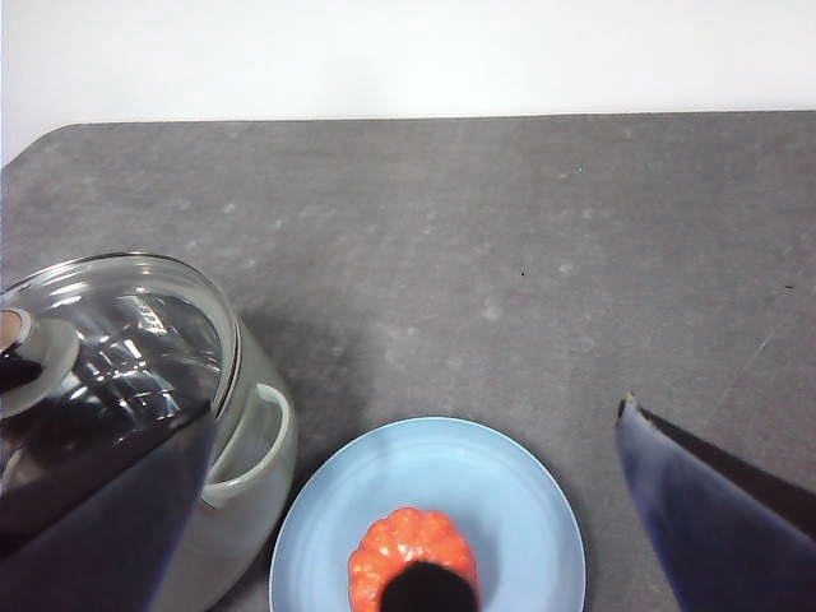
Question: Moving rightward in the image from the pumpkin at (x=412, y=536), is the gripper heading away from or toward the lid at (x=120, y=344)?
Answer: away from

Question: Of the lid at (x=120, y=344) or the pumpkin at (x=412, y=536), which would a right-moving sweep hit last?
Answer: the pumpkin

